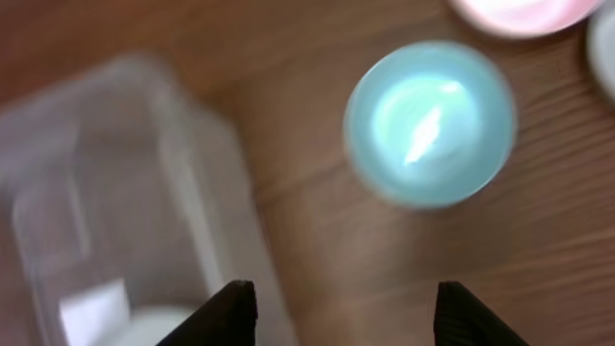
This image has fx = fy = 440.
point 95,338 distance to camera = 430 mm
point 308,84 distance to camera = 385 mm
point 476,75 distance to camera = 343 mm
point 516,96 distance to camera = 339 mm
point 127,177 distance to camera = 427 mm
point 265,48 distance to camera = 396 mm
